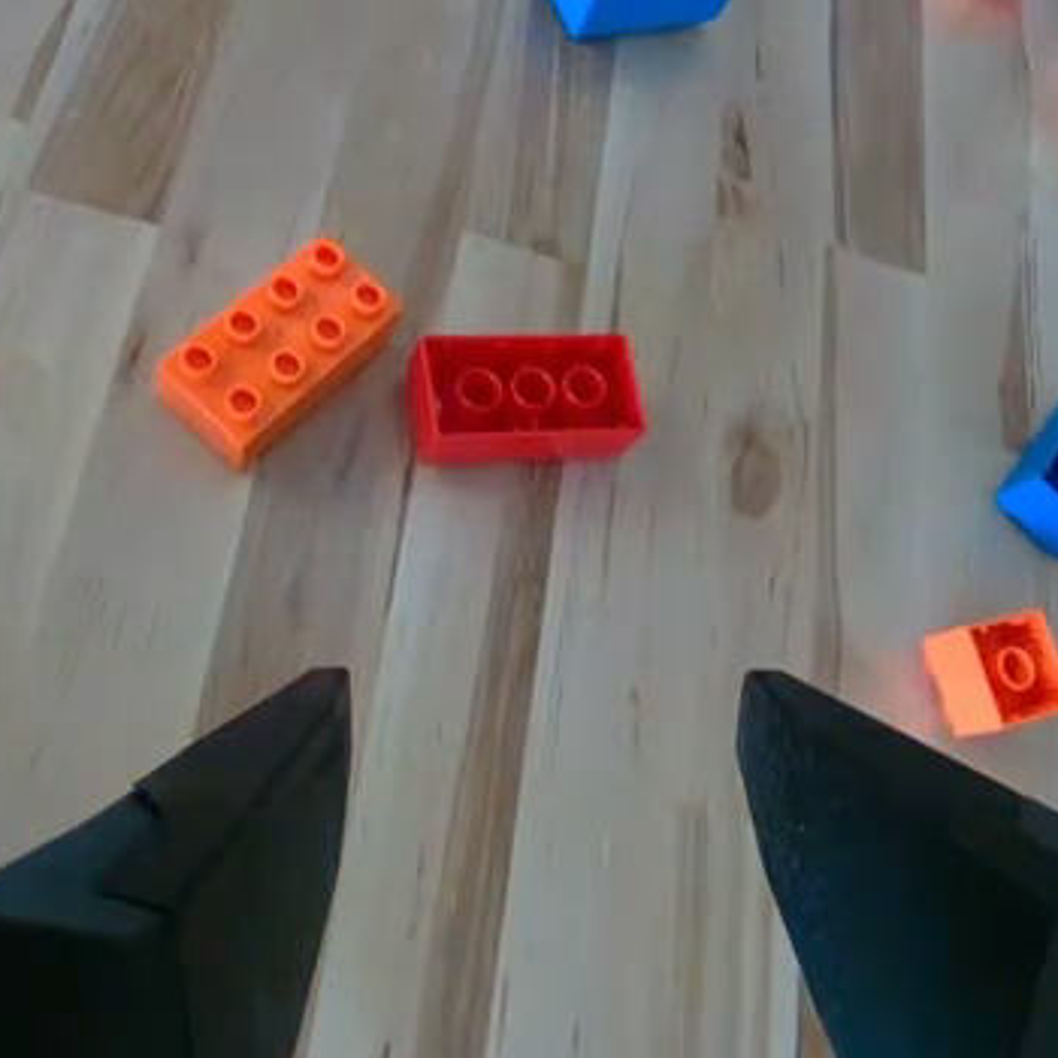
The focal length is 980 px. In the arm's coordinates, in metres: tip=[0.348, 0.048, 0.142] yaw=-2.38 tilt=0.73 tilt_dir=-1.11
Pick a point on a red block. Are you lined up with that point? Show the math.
Red block: pixel (521, 400)
Going straight down, the gripper lands at: (357, 823)
Offset right in the picture ≈ 0.038 m
Offset up in the picture ≈ 0.114 m
Picture right, in the arm's axes = (cos(yaw), sin(yaw)) = (cos(-2.38), sin(-2.38)) = (-0.724, -0.690)
Picture up, in the arm's axes = (-sin(yaw), cos(yaw)) = (0.690, -0.724)
Move = offset right * picture right + offset up * picture up = 0.038 * (-0.724, -0.690) + 0.114 * (0.690, -0.724) = (0.051, -0.109) m
Target = tip + move = (0.348, 0.048) + (0.051, -0.109) = (0.399, -0.061) m
Distance to move = sqrt(0.051^2 + (-0.109)^2) = 0.120 m
Lined up (within 0.02 m)? 0.120 >= 0.02, so no
